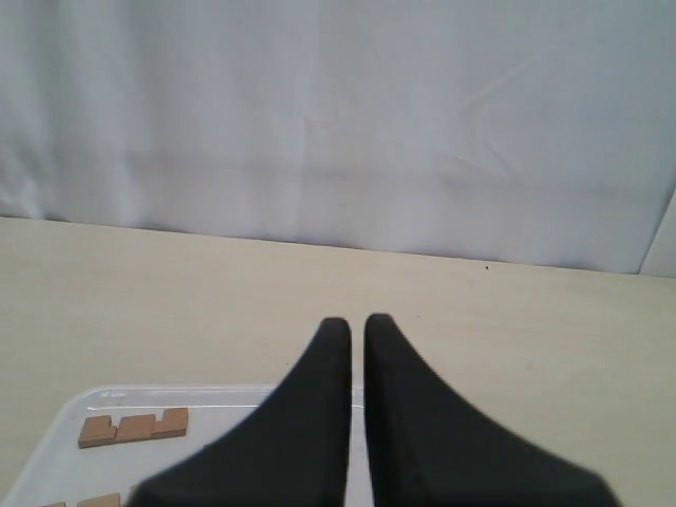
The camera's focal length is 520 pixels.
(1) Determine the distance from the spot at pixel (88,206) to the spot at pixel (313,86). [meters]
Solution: As the crow flies, the spot at pixel (88,206) to the spot at pixel (313,86) is 0.379 m.
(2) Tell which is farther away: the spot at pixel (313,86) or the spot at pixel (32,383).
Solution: Out of the spot at pixel (313,86) and the spot at pixel (32,383), the one further from the camera is the spot at pixel (313,86).
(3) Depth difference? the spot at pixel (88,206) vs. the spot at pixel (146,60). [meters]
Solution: Seen from the camera, the spot at pixel (88,206) lies further off than the spot at pixel (146,60) by about 0.117 m.
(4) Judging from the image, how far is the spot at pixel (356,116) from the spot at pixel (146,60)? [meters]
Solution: The Euclidean distance from the spot at pixel (356,116) to the spot at pixel (146,60) measures 0.264 m.
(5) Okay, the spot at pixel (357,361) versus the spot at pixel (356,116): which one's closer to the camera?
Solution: Checking the spot at pixel (357,361) against the spot at pixel (356,116), the one with less depth is the spot at pixel (357,361).
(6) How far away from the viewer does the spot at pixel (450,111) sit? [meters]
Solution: The spot at pixel (450,111) sits 0.625 m from the camera.
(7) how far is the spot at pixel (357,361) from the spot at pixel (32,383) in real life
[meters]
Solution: The spot at pixel (357,361) lies at a distance from the spot at pixel (32,383) of about 0.281 m.
